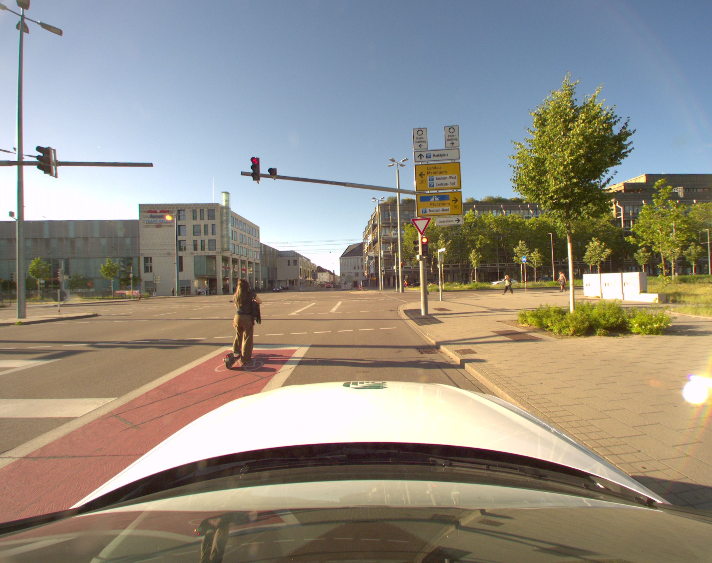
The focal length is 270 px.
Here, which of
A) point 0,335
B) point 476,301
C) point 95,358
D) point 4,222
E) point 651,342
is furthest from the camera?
point 4,222

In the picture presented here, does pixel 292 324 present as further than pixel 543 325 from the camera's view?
Yes

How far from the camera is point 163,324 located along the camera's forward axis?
33.7 ft

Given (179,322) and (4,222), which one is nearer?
(179,322)

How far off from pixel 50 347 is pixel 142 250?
6850 centimetres

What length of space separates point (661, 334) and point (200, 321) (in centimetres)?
1387

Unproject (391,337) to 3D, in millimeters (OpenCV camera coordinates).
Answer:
(809, 1519, 7070)

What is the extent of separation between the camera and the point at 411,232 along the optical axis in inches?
2212

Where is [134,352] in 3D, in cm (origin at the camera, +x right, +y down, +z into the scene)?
(-513, 161, 604)

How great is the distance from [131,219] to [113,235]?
527cm

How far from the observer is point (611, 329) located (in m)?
6.40

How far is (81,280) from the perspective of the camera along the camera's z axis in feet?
183

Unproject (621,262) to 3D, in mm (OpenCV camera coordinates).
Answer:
(67993, -4423, 69450)

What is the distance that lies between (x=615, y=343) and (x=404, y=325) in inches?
201

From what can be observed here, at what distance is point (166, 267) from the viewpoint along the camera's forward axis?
6060cm

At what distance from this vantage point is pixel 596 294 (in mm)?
15533

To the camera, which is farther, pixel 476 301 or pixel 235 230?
pixel 235 230

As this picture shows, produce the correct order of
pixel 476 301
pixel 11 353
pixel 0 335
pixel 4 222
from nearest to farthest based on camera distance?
pixel 11 353
pixel 0 335
pixel 476 301
pixel 4 222

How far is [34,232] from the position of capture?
5854cm

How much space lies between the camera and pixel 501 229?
55.5m

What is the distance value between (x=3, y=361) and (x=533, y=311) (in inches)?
482

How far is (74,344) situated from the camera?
702 cm

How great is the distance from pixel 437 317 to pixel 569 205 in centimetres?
544
